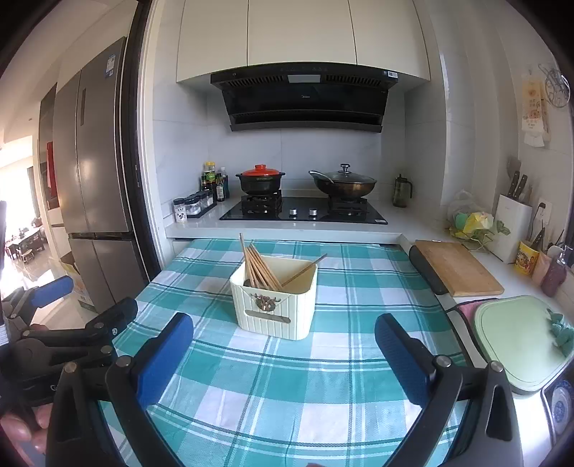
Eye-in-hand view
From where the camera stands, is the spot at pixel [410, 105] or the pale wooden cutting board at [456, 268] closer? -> pale wooden cutting board at [456, 268]
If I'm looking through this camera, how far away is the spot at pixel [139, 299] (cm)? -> 53.9
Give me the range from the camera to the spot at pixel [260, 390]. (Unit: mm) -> 326
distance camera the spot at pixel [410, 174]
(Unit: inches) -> 42.7
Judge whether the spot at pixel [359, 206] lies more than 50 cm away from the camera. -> yes
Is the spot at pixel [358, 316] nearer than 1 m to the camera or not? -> yes
